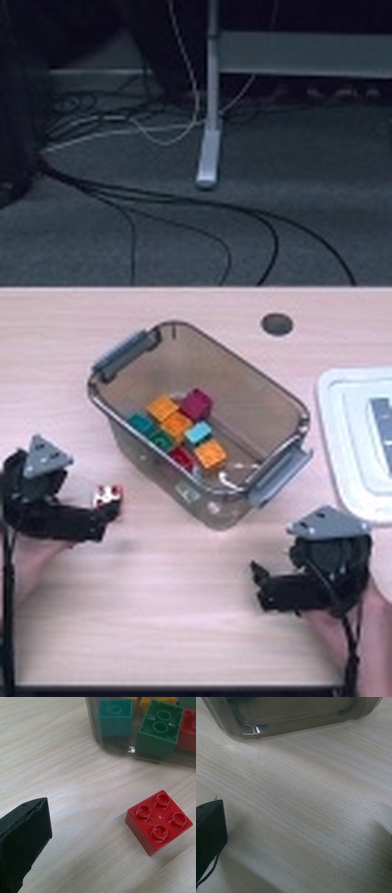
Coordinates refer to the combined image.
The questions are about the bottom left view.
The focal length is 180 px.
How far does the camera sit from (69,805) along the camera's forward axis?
142mm

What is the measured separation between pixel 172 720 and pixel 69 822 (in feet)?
0.40

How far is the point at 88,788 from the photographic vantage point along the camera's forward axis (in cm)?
14.9

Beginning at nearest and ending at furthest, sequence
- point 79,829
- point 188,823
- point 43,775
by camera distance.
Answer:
point 188,823 → point 79,829 → point 43,775

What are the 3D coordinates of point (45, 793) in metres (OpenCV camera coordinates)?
(-0.042, -0.001, 0.149)

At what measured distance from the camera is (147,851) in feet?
0.39

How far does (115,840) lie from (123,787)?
0.05 metres

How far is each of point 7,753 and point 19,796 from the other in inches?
1.98

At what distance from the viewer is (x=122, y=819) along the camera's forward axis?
13.4 cm

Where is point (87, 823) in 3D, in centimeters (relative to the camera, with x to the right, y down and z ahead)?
(-0.7, 2.1, 13.4)

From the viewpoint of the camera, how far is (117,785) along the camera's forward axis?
14.9cm

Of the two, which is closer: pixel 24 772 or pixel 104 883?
pixel 104 883

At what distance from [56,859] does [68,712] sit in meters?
0.16

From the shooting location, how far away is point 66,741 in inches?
6.99

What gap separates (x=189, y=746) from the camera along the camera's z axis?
14.7 centimetres

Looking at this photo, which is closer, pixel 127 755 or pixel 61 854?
pixel 61 854

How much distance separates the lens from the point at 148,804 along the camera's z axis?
118mm
